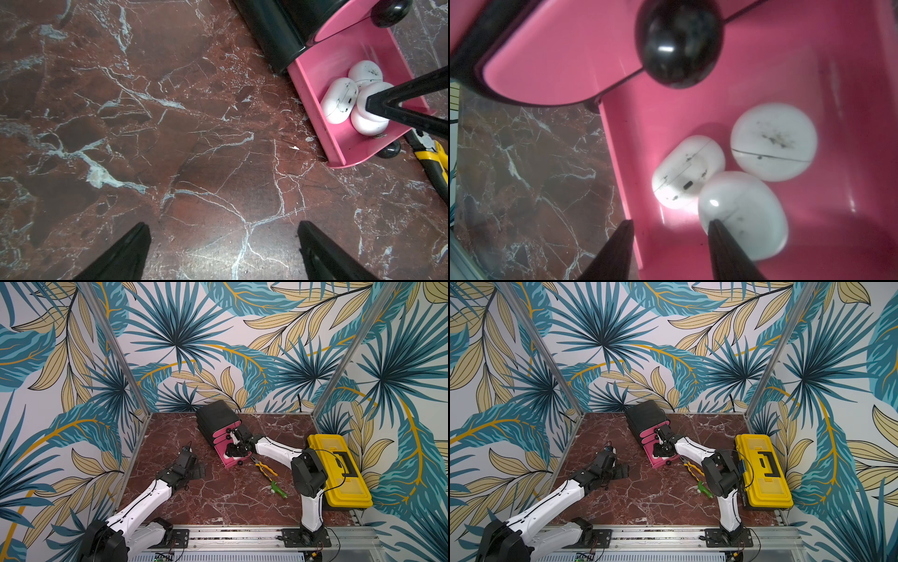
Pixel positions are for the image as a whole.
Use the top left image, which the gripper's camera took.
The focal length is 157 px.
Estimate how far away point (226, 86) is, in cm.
22.3
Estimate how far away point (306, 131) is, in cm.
23.1
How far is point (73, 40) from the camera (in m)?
0.200
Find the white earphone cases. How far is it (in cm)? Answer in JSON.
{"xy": [339, 103], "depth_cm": 20.6}
